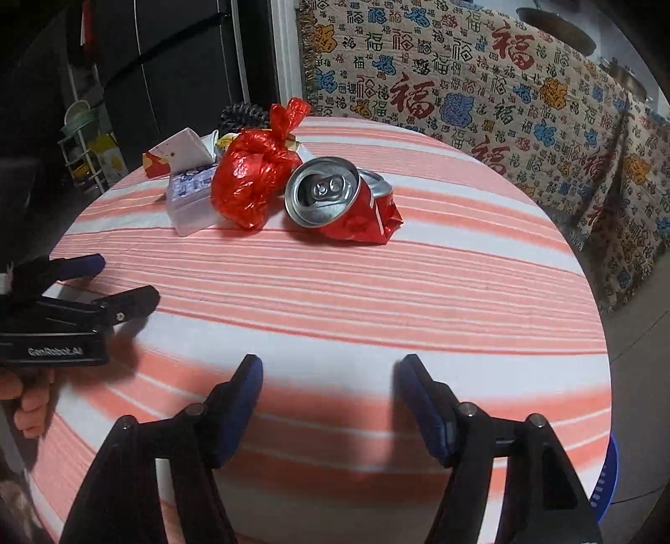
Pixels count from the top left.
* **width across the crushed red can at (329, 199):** 60 mm
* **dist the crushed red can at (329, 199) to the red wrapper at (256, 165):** 54 mm
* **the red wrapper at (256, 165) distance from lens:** 151 mm
